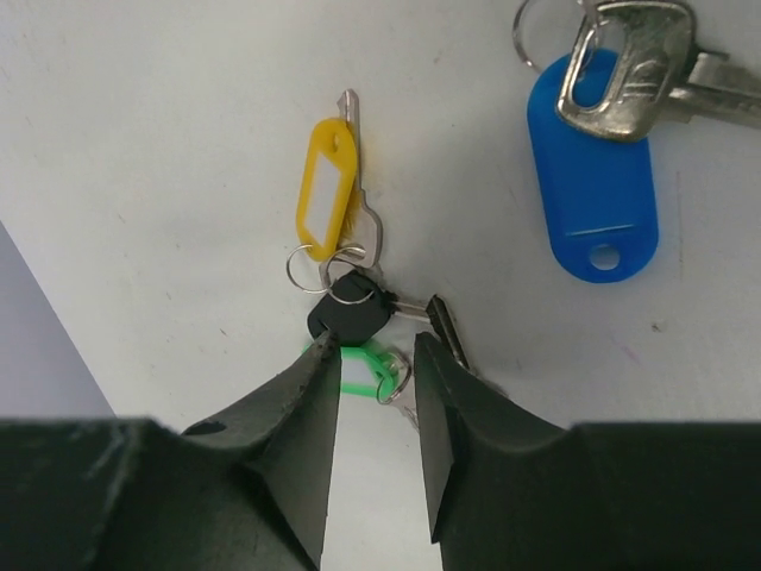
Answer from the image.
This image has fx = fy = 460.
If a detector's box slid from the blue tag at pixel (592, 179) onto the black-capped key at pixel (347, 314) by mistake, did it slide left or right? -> left
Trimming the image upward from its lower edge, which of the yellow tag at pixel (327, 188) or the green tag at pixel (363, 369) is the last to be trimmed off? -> the yellow tag
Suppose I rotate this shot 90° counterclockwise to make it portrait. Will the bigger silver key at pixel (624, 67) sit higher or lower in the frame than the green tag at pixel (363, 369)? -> higher
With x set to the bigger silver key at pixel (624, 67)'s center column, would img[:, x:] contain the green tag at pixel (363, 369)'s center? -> no
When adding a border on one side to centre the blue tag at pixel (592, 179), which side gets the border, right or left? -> right
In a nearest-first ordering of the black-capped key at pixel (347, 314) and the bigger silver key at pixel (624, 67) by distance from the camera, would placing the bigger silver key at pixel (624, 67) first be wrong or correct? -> correct
